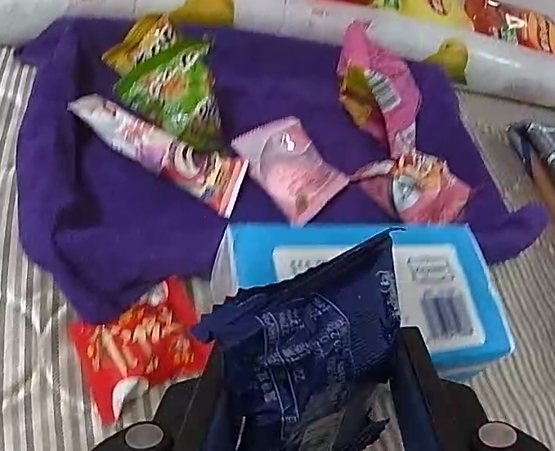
Give the pixel coordinates of the dark blue snack pack. (Use "missing" if it's out of view.) (307,381)
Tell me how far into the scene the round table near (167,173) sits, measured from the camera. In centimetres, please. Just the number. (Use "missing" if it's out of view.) missing
